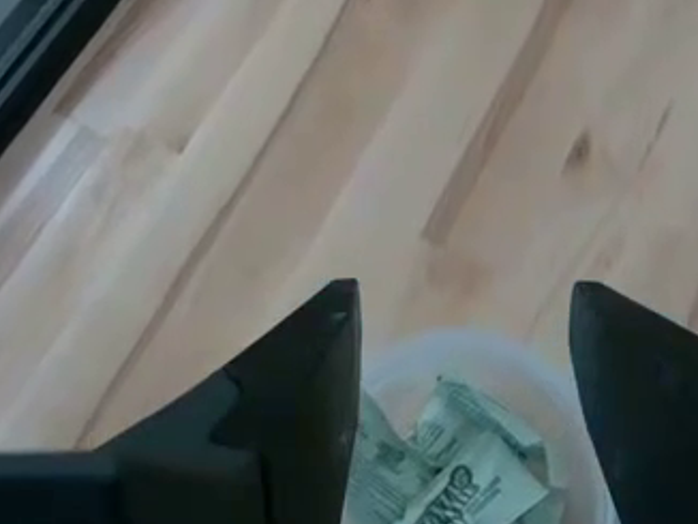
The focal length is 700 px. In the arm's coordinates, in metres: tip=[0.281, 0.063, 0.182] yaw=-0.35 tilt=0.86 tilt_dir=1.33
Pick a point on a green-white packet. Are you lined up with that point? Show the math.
Green-white packet: at (480, 495)
Where the gripper would land if it went straight down: (491, 450)
Error right in the picture ~ -0.004 m
Error up in the picture ~ -0.014 m
Picture right, in the arm's axes = (cos(yaw), sin(yaw)) = (cos(-0.35), sin(-0.35)) = (0.939, -0.343)
Picture up, in the arm's axes = (-sin(yaw), cos(yaw)) = (0.343, 0.939)
Move = error right * picture right + error up * picture up = -0.004 * (0.939, -0.343) + (-0.014) * (0.343, 0.939) = (-0.009, -0.012) m
Target = tip + move = (0.281, 0.063) + (-0.009, -0.012) = (0.272, 0.051) m
Length of the move = sqrt((-0.009)**2 + (-0.012)**2) = 0.015 m
Lined up (within 0.02 m)? 0.015 < 0.02, so yes
